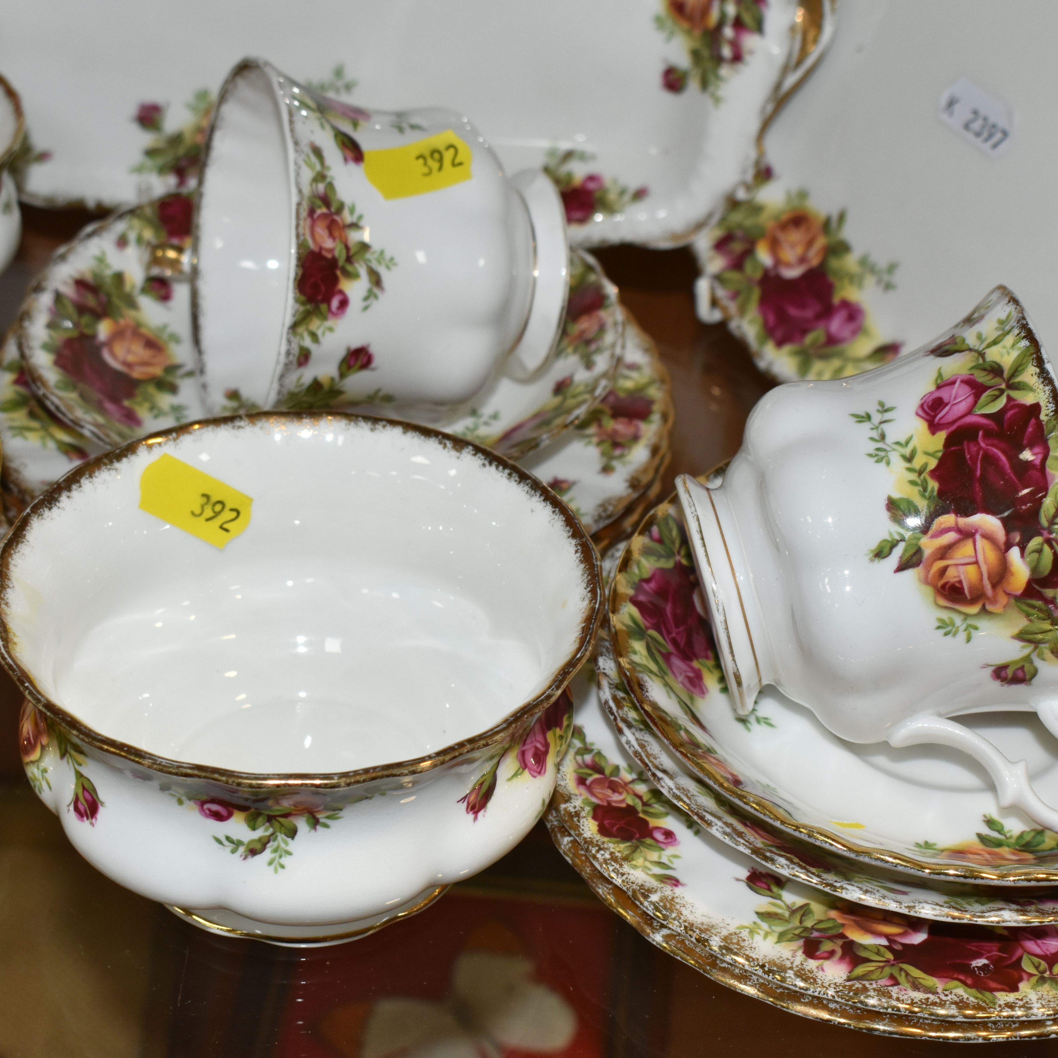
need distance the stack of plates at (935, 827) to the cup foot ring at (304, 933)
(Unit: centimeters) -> 12.8 centimeters
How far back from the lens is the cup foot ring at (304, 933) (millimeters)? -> 423 millimeters
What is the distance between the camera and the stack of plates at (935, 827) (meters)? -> 0.444 meters
